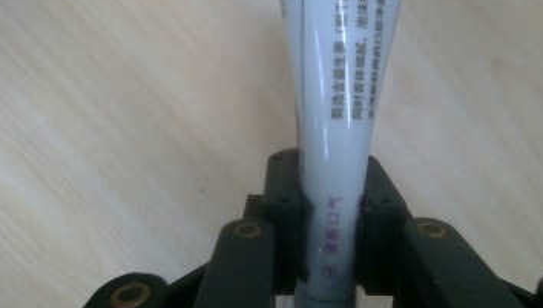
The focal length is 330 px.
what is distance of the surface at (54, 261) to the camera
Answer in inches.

~6.1 inches

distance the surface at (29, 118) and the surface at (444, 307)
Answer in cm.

~17.0 centimeters

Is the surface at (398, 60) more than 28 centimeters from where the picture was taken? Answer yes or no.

no

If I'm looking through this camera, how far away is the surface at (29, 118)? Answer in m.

~0.150 meters

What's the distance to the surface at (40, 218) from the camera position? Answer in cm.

~15.4 centimeters

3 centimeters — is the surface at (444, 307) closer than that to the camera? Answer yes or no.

no

